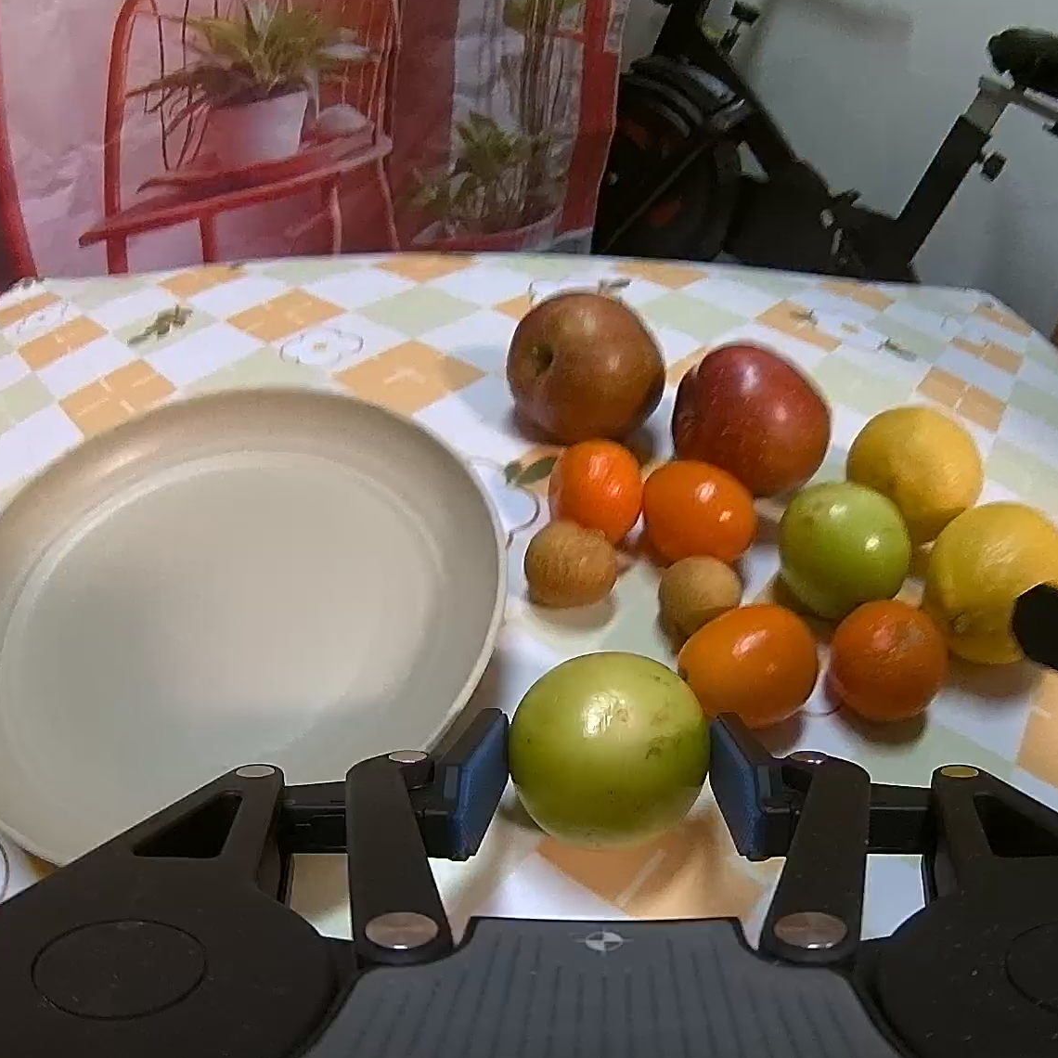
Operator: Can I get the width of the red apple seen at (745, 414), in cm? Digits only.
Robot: 6.0
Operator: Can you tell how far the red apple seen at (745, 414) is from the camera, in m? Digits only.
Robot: 0.235
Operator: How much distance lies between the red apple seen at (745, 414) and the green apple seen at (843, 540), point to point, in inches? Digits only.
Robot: 2.2
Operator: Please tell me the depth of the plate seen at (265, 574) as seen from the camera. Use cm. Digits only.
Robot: 21.1
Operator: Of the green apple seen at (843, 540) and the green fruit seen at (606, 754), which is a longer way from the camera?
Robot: green apple
